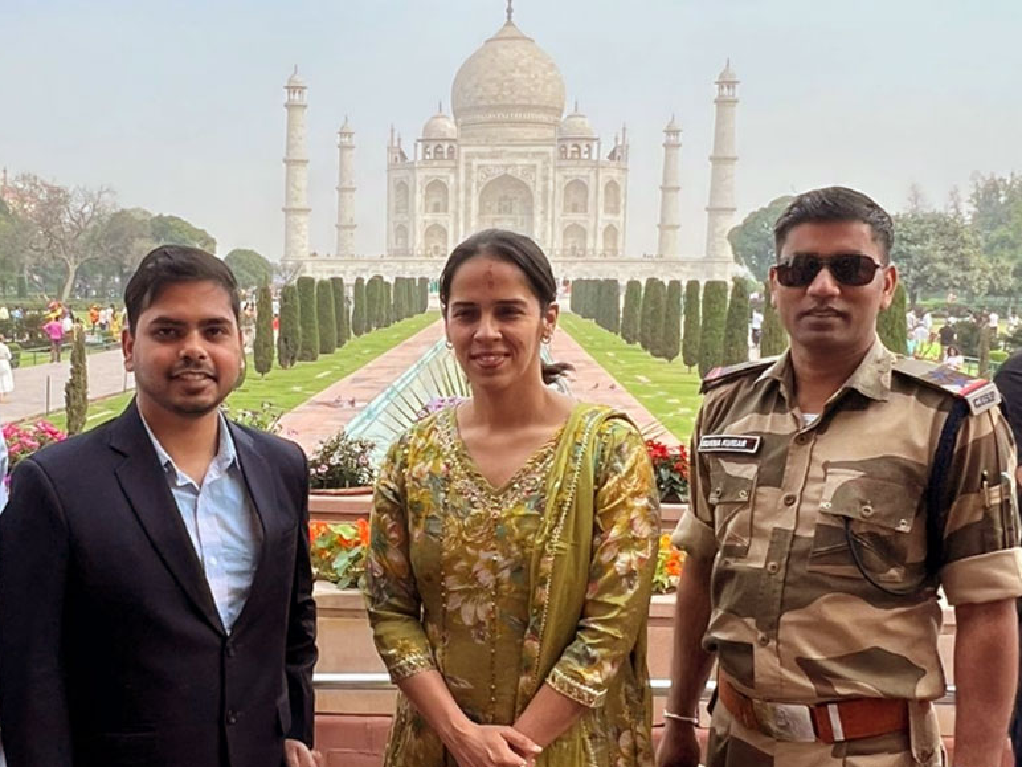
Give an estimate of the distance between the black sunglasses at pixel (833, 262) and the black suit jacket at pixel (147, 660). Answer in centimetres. The distance is about 109 cm.
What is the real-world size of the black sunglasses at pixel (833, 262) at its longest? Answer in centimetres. About 15 cm, I think.
